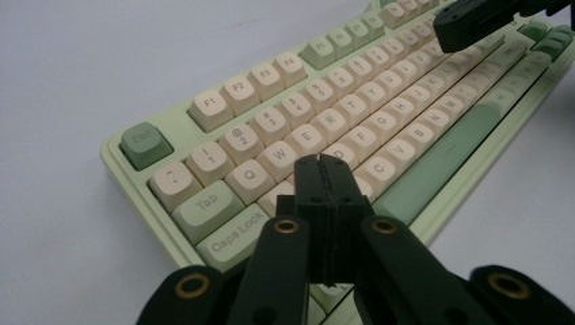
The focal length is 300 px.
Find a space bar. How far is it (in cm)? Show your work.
Location: (406, 198)
Edges: (427, 151), (451, 175)
Apparent span = sqrt((451 - 427)^2 + (175 - 151)^2) = 34 px
Real span: about 1.7 cm
Depth = focal length * real span / apparent span = 300 * 1.7 / 34 = 15.0 cm
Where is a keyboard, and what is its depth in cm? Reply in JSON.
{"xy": [415, 111], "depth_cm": 18.1}
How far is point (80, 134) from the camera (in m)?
0.18
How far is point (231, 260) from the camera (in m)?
0.12
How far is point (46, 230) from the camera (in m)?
0.15
